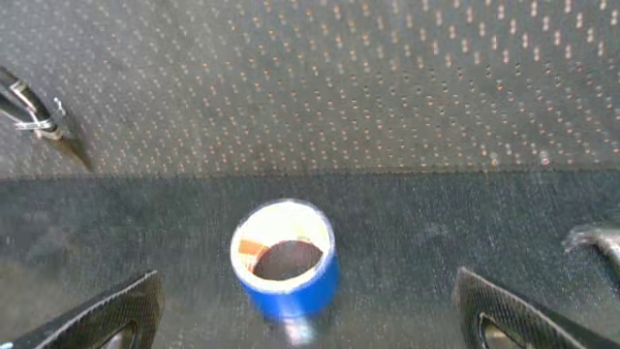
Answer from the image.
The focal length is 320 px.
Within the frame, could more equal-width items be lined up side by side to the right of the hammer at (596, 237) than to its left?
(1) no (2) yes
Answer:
1
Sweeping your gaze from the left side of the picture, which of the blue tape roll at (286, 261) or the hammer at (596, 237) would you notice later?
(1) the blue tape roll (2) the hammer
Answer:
2
